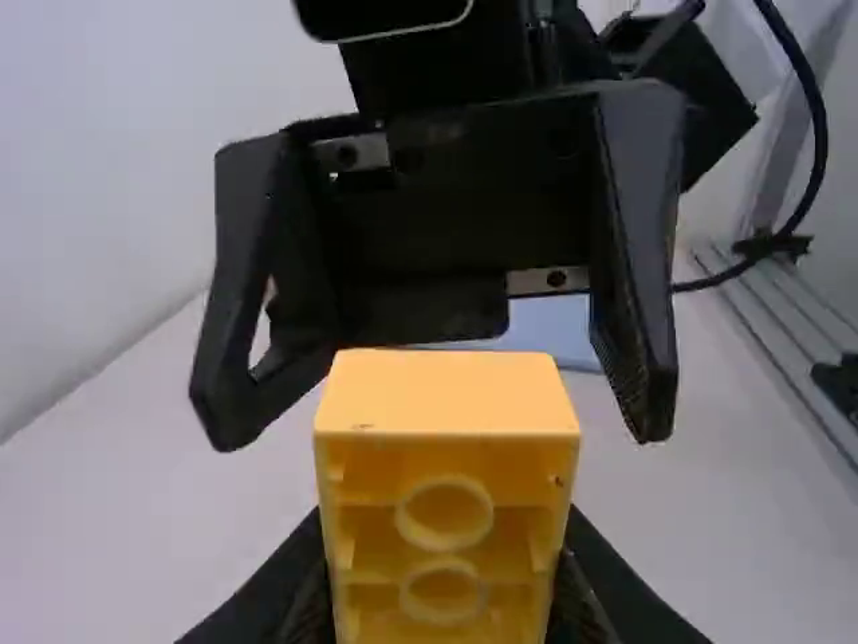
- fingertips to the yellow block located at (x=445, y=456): 3 centimetres.
